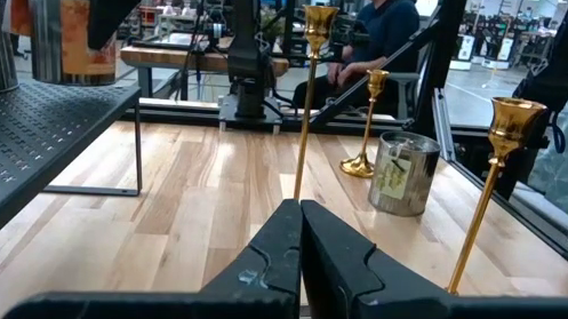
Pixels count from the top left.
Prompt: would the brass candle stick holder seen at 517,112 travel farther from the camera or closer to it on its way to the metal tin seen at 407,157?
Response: farther

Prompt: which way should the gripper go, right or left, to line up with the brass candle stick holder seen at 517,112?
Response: right

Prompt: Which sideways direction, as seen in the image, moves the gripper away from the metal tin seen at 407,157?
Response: left

